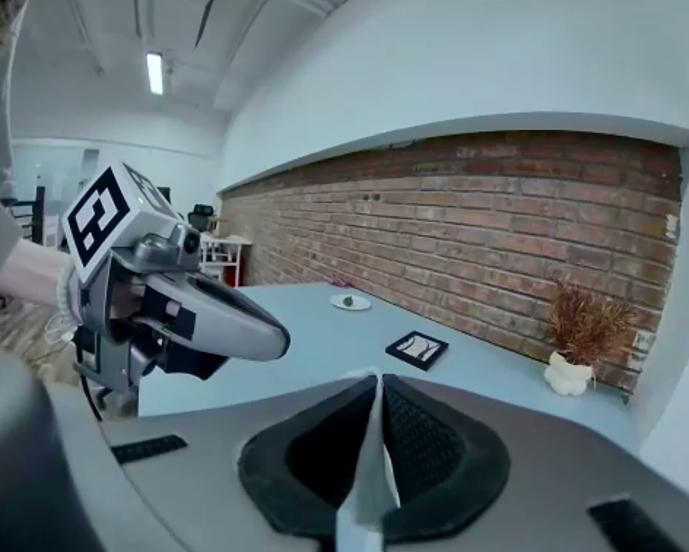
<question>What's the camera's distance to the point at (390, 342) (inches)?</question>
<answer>22.4 in</answer>
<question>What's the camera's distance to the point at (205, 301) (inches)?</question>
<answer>5.5 in</answer>
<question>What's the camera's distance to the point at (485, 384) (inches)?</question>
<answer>15.4 in</answer>
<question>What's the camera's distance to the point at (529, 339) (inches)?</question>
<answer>19.4 in</answer>
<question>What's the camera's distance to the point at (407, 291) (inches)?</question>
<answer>32.9 in</answer>
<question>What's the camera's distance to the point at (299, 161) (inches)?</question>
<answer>52.9 in</answer>
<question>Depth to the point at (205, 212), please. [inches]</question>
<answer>137.2 in</answer>
